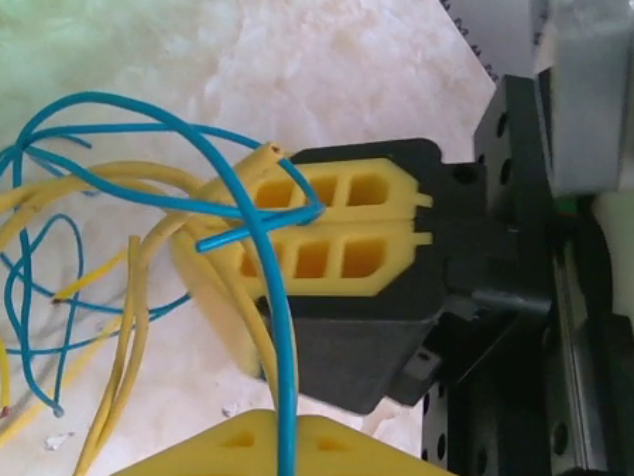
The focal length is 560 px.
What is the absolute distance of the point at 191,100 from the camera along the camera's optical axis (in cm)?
30.6

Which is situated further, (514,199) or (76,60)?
(76,60)

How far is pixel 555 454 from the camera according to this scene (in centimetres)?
10.8

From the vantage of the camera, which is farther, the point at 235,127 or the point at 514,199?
the point at 235,127

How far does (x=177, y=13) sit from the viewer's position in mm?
319

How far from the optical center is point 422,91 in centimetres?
46.0

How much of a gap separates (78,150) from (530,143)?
0.667 feet

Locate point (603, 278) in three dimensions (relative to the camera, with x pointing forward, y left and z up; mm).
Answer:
(119, -60, -9)

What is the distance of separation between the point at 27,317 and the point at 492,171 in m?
0.183

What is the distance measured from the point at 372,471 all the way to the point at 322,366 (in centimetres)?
5.7

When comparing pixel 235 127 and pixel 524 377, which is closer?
pixel 524 377

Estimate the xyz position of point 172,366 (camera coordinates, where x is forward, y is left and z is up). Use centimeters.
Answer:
(25.5, 6.7, -6.0)

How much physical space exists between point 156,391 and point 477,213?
0.178m

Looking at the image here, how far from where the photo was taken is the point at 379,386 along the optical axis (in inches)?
5.21

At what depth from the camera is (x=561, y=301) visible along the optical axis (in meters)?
0.118

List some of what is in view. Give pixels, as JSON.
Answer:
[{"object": "blue cable", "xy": [281, 362]}]

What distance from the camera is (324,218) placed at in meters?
0.130

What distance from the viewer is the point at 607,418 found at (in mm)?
102
